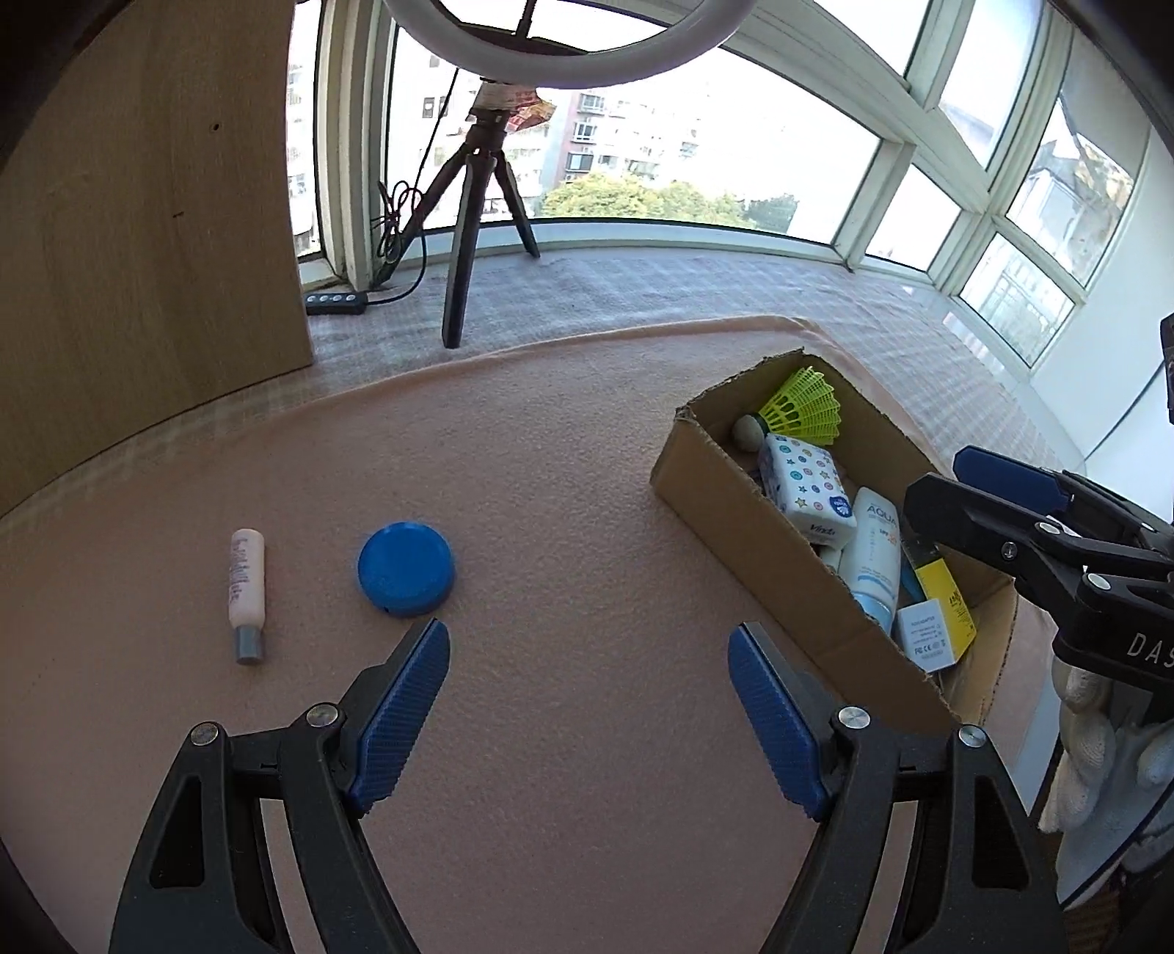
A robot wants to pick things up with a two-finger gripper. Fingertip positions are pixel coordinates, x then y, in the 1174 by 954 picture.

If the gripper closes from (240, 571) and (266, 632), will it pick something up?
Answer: No

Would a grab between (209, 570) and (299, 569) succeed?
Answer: Yes

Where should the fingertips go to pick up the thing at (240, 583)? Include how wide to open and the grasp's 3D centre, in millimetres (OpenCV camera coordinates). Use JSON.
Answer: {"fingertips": [[222, 605], [284, 594]], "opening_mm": 42, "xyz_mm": [-178, 52, 185]}

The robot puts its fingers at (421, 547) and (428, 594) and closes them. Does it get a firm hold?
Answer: No

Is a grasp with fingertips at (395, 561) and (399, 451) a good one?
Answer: No

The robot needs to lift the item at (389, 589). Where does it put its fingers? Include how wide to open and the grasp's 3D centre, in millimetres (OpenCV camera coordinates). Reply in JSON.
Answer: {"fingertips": [[345, 594], [472, 550]], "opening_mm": 72, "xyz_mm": [-94, 37, 218]}

